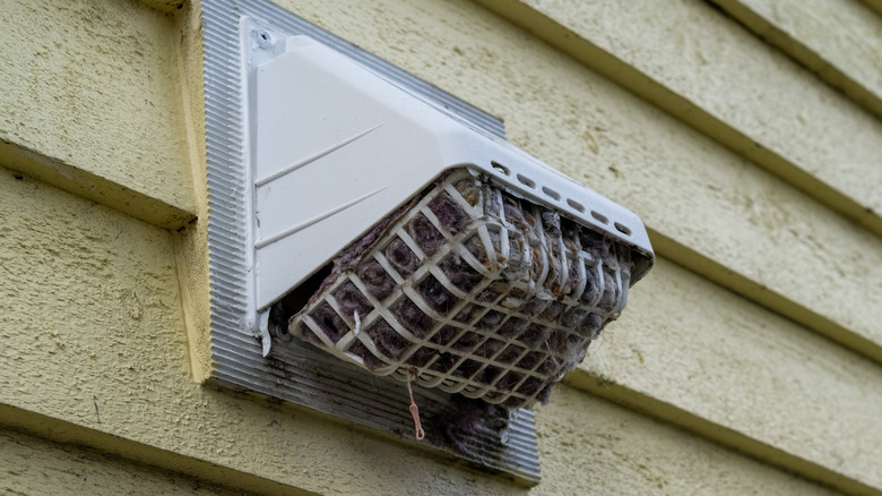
The distance of the spot at pixel (310, 232) from the vent cover near (468, 294) is about 8.5 cm.
From the lens, the white plastic vent hood is about 71.5 cm away.
In the depth comparison of the spot at pixel (685, 362) and the vent cover near (468, 294), the closer one is the vent cover near (468, 294).
